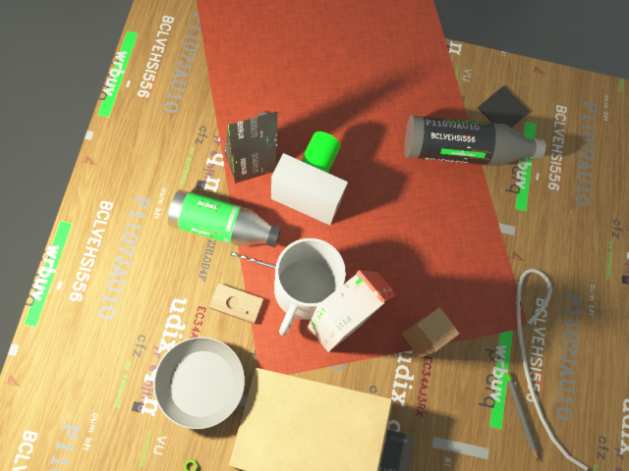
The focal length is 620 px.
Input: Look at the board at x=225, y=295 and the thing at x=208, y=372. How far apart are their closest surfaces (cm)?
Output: 4.5
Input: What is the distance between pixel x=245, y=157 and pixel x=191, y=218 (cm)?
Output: 11.1
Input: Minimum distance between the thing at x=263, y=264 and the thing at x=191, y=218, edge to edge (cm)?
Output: 1.3
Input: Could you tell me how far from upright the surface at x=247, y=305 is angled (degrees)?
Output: 89
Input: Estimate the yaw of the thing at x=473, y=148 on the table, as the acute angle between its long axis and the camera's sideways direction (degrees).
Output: 4
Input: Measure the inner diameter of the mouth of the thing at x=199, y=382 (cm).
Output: 11.2
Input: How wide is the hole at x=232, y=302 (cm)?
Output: 1.8
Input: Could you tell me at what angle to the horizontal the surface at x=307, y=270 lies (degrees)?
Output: 0
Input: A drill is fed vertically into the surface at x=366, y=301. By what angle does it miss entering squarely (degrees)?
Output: 0
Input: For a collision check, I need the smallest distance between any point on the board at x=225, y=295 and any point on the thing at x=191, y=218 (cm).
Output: 5.7
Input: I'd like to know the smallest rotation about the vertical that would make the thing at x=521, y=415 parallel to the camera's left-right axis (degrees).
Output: 75
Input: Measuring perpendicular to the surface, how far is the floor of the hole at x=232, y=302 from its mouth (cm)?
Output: 0.7
